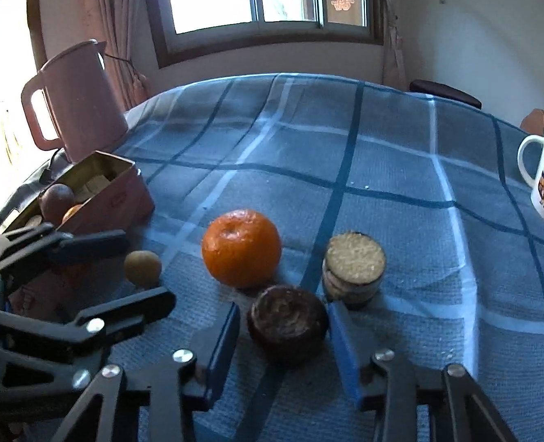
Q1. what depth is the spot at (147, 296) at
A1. About 10.6 cm.

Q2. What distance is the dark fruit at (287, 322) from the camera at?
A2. About 10.4 cm.

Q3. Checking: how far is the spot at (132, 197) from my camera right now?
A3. About 19.5 cm.

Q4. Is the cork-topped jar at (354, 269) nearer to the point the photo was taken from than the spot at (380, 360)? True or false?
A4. False.

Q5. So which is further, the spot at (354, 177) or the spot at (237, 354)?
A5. The spot at (354, 177).

